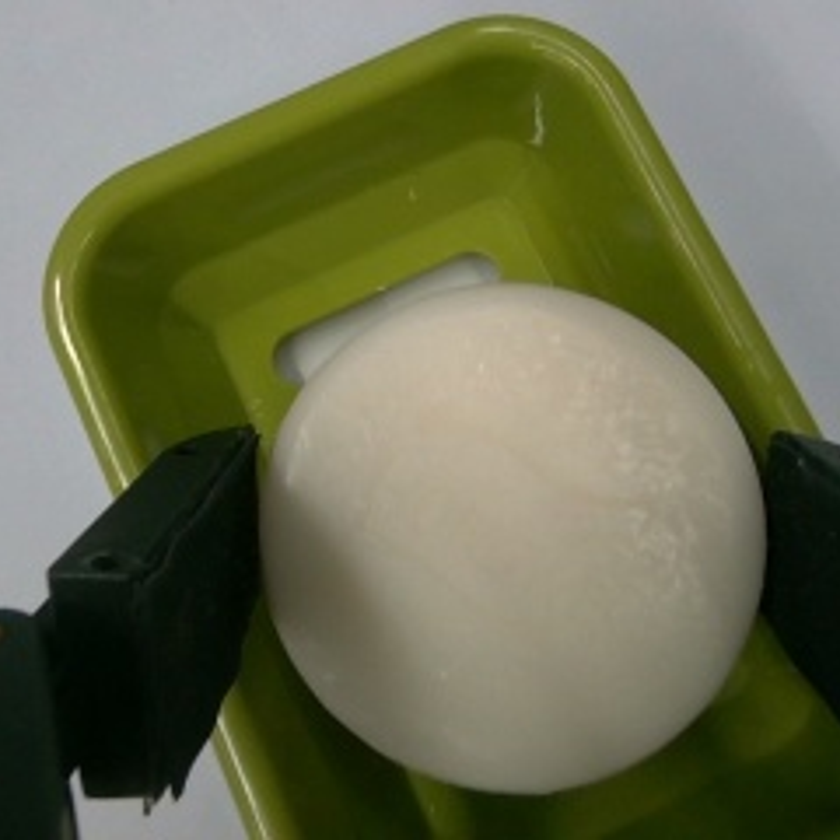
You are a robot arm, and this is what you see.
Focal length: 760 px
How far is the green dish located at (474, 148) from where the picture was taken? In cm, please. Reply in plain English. The image puts the green dish located at (474, 148) at a depth of 12.9 centimeters.
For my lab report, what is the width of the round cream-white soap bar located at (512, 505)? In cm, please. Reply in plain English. A grasp on the round cream-white soap bar located at (512, 505) requires a jaw opening of about 5.2 centimeters.
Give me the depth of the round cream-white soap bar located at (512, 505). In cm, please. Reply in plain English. The distance between the lens and the round cream-white soap bar located at (512, 505) is 7.5 centimeters.
